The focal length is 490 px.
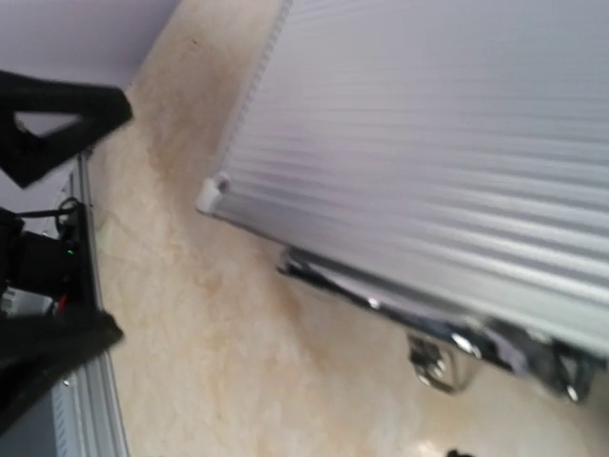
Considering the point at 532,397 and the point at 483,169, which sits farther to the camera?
the point at 532,397

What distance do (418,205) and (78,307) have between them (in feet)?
1.374

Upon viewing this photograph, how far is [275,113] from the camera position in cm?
18.6

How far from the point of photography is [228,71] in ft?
1.226

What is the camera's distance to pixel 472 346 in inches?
4.36

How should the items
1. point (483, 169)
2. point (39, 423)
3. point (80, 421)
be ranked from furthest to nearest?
point (39, 423) → point (80, 421) → point (483, 169)

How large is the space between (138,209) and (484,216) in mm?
371

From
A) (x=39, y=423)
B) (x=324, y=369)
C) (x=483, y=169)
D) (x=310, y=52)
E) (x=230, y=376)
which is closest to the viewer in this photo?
(x=483, y=169)

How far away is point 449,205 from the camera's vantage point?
115mm

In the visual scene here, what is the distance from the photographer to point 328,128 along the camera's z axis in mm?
159

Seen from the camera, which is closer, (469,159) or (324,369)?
(469,159)

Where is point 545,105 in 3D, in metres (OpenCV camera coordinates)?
(0.057, -0.028, 0.103)

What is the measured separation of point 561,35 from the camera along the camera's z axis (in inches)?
4.08

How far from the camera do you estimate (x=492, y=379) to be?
15.5 centimetres

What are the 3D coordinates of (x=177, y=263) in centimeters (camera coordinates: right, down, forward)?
(-8.7, 2.4, 34.1)

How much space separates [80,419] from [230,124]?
1.051 ft

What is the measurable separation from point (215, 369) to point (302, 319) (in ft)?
0.239

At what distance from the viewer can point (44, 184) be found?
65.8cm

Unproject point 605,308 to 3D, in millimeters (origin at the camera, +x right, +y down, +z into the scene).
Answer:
(58, 15, 82)

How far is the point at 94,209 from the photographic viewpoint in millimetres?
525

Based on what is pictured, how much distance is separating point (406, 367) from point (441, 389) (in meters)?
0.018

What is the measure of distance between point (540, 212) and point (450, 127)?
36 mm

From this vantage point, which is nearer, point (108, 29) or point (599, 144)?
point (599, 144)
